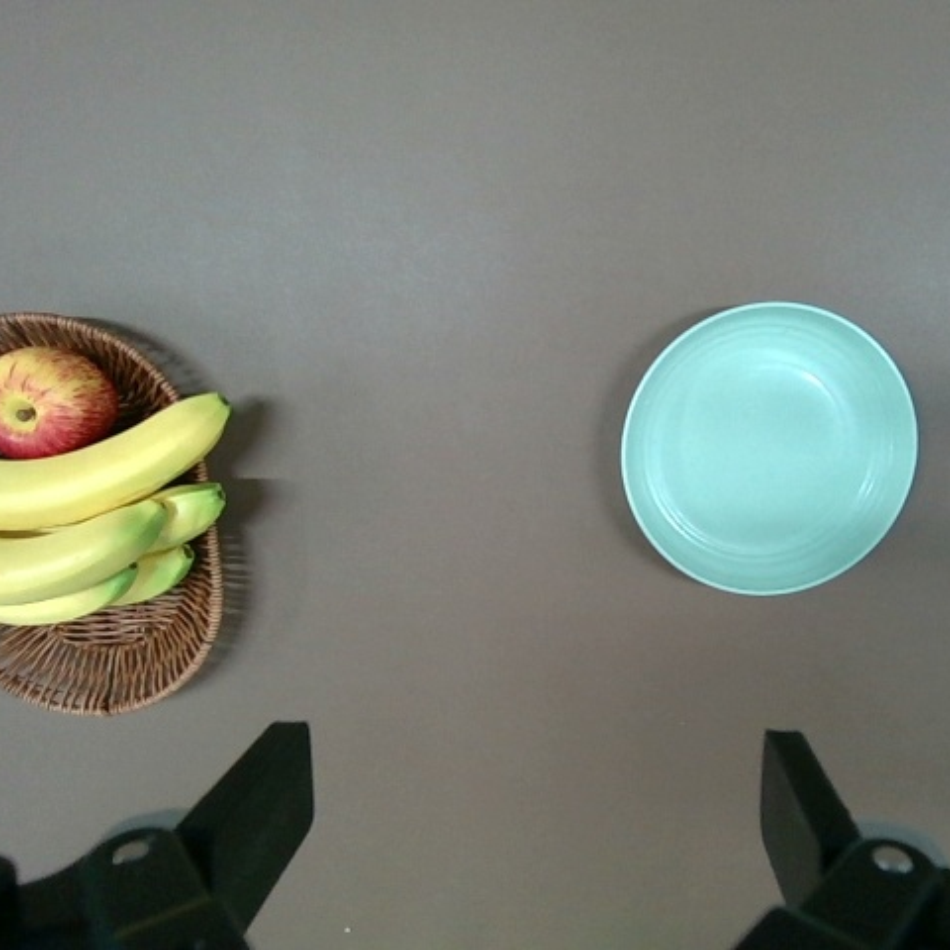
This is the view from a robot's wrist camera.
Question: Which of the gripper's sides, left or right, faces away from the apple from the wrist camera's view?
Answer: Right

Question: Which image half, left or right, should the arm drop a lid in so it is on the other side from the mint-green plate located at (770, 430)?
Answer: Left

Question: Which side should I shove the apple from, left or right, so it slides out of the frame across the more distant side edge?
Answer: Left

